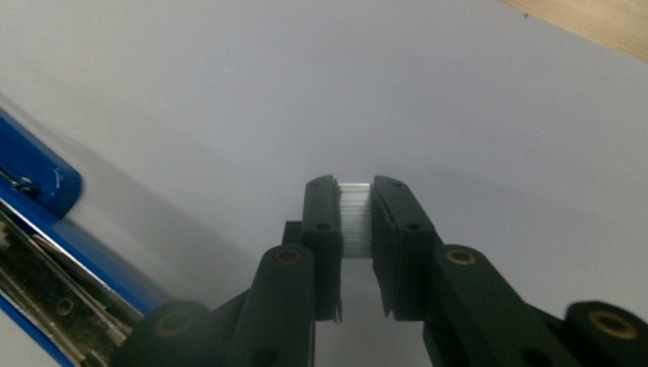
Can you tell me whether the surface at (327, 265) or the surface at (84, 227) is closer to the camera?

The surface at (327, 265) sits closer.

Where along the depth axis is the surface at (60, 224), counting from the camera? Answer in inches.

It's 4.4 inches away.

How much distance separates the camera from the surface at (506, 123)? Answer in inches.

About 5.6 inches.

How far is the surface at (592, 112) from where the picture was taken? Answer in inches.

The depth is 5.5 inches.

